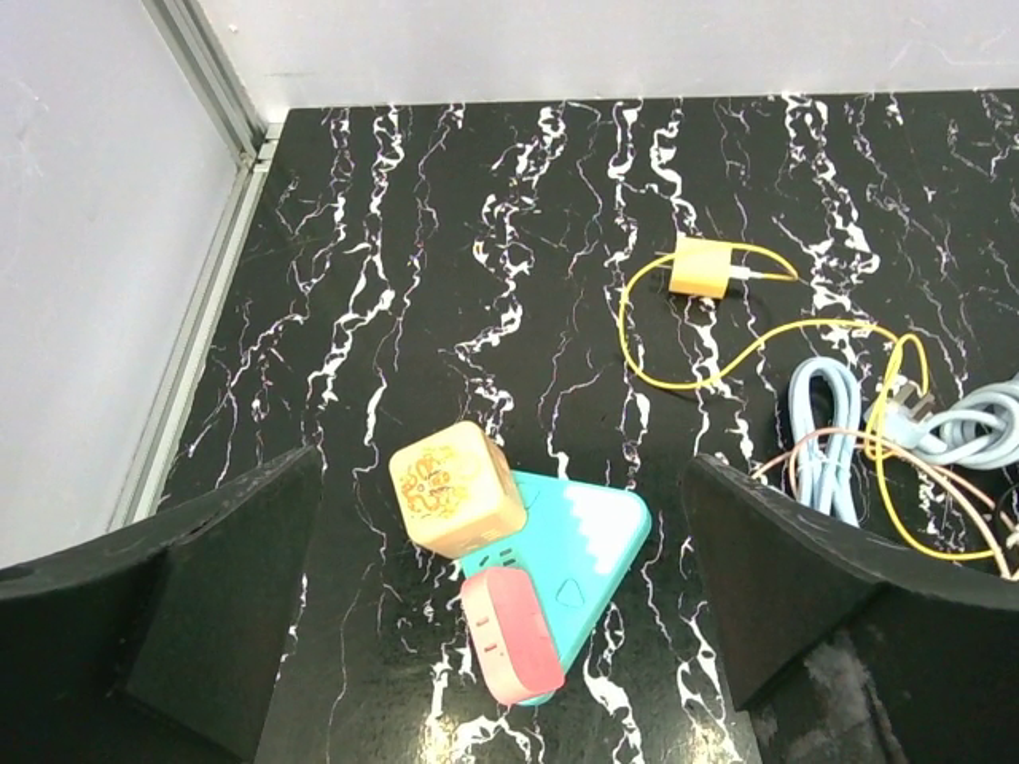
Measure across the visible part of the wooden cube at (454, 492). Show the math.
Real size ≈ 7.1 cm
Opposite edges: (430, 436), (479, 547)
Apparent size = √((479 − 430)² + (547 − 436)²) = 121 px
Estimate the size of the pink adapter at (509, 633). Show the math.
Real size ≈ 6.4 cm
Opposite edges: (488, 568), (531, 698)
Apparent size = √((531 − 488)² + (698 − 568)²) = 137 px
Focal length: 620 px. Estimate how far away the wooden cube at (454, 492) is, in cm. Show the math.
Distance = focal length × real size / apparent size = 620 × 7.1 / 121 = 36.4 cm
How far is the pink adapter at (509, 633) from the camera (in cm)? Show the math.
Distance = focal length × real size / apparent size = 620 × 6.4 / 137 = 29.0 cm
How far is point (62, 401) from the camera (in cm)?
43.9
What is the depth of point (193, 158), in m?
0.585
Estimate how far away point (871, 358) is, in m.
0.451
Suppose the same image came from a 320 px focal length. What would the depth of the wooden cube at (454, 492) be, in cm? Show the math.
Distance = focal length × real size / apparent size = 320 × 7.1 / 121 = 18.8 cm
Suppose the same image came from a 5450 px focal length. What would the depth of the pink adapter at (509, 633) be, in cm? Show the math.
Distance = focal length × real size / apparent size = 5450 × 6.4 / 137 = 254.6 cm
